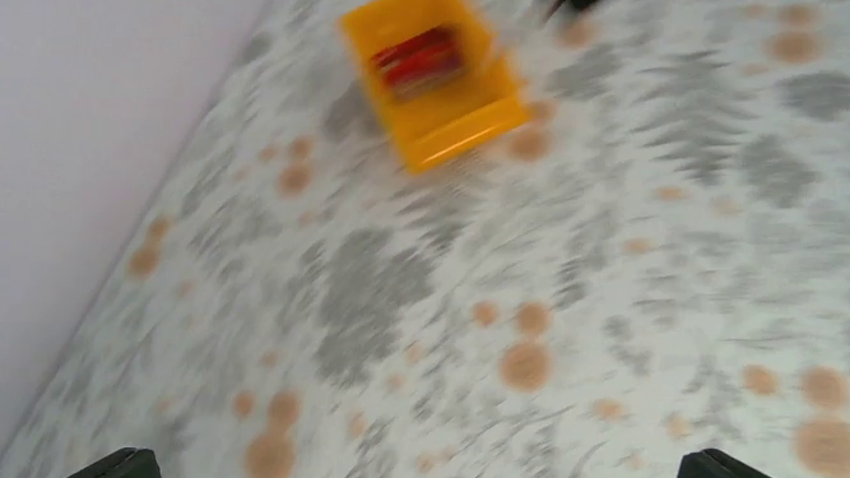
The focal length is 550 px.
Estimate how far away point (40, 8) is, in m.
0.461
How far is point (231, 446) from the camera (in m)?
0.462
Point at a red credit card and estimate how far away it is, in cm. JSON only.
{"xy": [417, 64], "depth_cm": 57.0}
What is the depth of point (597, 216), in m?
0.472
